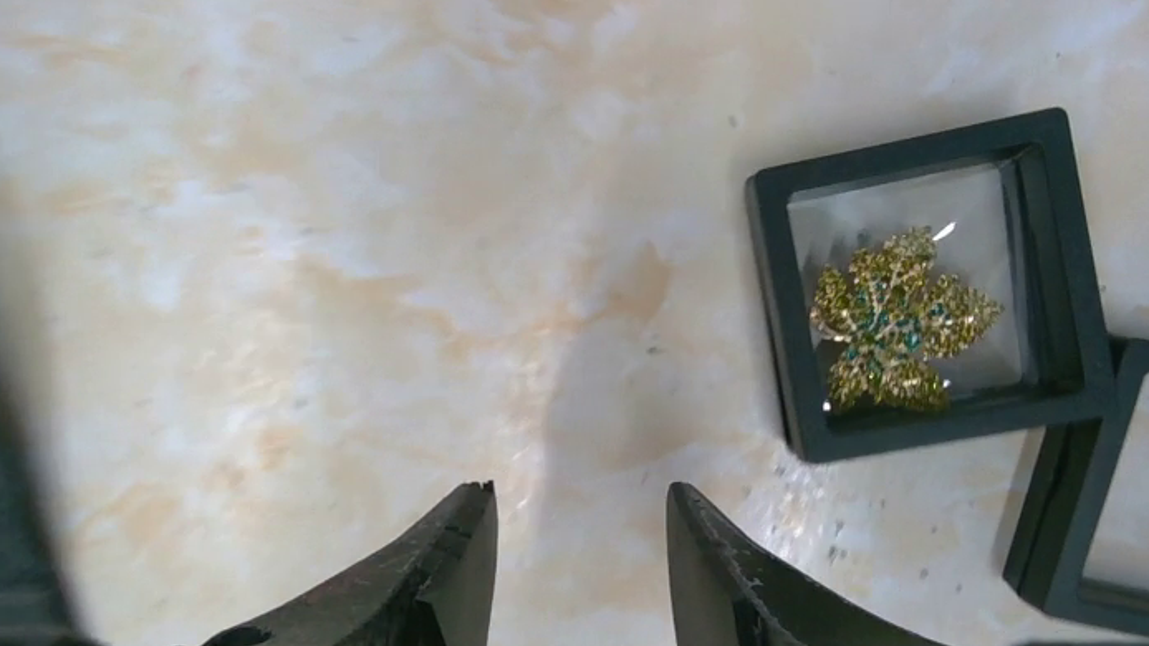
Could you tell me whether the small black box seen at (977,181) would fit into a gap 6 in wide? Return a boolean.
true
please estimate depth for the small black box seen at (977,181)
Approximately 7.0 in.
